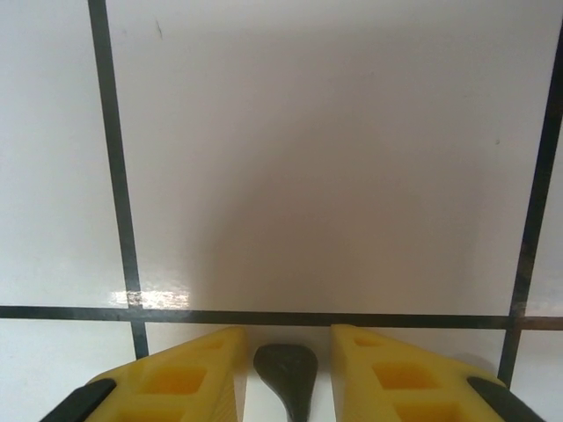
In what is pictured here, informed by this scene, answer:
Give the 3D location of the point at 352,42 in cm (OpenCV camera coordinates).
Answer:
(1.5, -3.7, 7.4)

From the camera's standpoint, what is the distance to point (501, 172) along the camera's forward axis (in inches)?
3.11

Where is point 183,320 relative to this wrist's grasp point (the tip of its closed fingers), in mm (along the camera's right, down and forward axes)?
(-28, -6, 0)

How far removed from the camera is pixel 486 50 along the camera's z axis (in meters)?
0.073

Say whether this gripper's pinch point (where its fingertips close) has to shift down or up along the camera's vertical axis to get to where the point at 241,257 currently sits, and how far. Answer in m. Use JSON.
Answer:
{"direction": "up", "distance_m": 0.024}

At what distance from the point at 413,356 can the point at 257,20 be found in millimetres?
78

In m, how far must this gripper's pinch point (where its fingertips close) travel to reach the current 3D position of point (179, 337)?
0.030

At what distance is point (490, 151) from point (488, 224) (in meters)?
0.017

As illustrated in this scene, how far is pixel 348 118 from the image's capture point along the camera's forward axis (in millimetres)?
78

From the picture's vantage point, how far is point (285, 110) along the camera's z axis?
0.256ft

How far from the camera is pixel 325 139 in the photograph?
0.079 m

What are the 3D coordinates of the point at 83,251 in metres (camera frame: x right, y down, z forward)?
(-0.052, 0.010, 0.090)

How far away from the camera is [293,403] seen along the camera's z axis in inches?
3.53

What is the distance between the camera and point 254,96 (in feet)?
0.255

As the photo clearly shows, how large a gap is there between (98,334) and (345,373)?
69 millimetres

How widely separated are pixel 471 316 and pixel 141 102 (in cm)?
9.7

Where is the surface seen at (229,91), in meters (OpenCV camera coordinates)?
(-0.012, -0.028, 0.078)

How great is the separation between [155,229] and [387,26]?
0.071 metres

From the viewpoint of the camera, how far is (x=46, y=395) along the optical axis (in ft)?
0.337

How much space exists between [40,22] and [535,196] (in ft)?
0.389

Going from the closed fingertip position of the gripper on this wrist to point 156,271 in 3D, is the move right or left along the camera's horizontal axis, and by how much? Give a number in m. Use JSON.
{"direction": "left", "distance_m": 0.035}

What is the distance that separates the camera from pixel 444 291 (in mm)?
87
